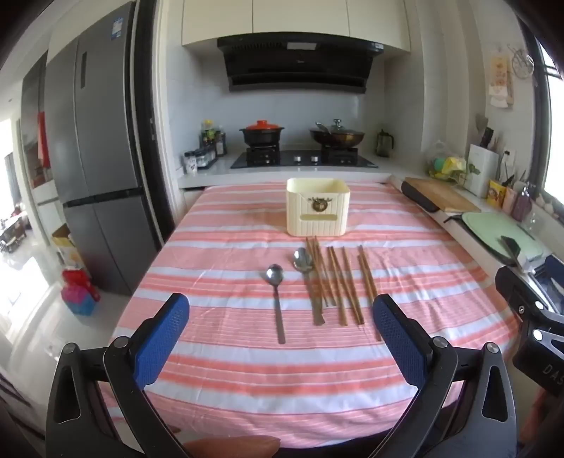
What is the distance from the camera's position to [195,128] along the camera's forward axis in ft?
3.734

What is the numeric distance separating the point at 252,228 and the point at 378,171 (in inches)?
28.05

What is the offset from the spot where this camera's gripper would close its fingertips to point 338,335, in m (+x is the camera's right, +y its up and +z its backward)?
(0.095, -0.132, -0.187)

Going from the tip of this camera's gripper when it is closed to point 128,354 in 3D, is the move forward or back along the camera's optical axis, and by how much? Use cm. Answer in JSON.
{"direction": "back", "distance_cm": 7.4}

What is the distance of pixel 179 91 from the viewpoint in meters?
0.852

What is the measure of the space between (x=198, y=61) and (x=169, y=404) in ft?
5.234

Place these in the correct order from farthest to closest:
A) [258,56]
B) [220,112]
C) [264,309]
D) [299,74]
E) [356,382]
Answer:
[220,112] > [299,74] > [258,56] > [264,309] > [356,382]

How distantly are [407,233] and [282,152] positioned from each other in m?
0.946

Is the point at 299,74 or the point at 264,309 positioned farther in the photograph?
the point at 299,74

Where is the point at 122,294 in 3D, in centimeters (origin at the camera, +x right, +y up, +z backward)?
(-120.2, -47.0, -129.6)

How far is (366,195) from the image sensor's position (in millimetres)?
829

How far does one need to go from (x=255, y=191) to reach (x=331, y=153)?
0.532 m

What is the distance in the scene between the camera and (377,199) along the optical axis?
79.5 cm

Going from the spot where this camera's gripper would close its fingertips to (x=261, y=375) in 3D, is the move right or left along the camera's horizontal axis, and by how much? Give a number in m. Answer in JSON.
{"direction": "left", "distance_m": 0.026}

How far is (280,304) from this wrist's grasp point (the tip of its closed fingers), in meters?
0.275

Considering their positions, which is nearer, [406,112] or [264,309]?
[264,309]

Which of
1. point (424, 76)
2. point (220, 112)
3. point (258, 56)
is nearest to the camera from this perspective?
point (424, 76)

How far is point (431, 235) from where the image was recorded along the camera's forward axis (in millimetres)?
564

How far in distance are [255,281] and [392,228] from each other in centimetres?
43.8

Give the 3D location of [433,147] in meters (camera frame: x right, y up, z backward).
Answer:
(0.839, 0.471, -0.906)

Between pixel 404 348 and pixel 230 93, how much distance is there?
156.5cm

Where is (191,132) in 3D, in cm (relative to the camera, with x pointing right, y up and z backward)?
(-51.0, 57.7, -108.2)

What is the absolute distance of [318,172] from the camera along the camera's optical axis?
934mm

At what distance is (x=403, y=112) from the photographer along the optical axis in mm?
1029

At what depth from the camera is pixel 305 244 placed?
0.550m

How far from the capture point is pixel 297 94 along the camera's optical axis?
48.83 inches

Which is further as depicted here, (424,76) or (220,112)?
(220,112)
